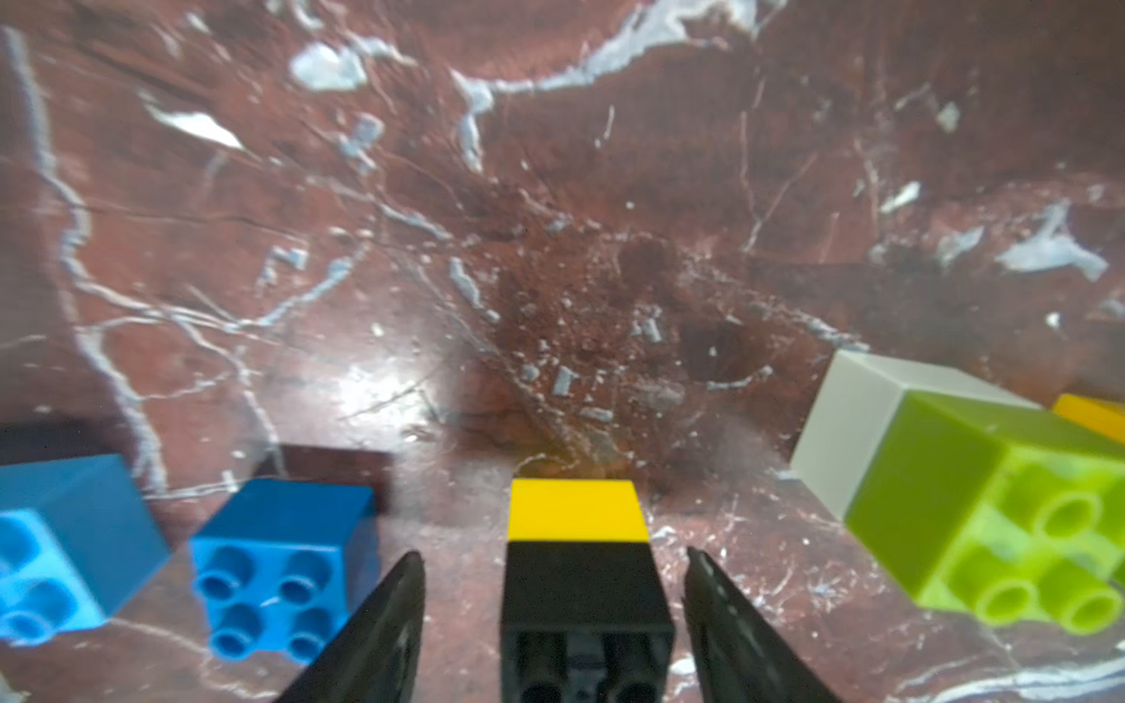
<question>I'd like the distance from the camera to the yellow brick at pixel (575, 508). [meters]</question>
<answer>0.090 meters</answer>
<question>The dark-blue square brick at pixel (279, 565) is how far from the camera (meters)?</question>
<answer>0.087 meters</answer>
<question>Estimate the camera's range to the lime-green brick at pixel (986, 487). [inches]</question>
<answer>2.4 inches</answer>
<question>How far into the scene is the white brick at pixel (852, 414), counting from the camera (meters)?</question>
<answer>0.088 meters</answer>
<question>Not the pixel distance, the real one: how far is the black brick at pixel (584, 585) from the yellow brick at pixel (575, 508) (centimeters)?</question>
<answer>1.7 centimeters</answer>
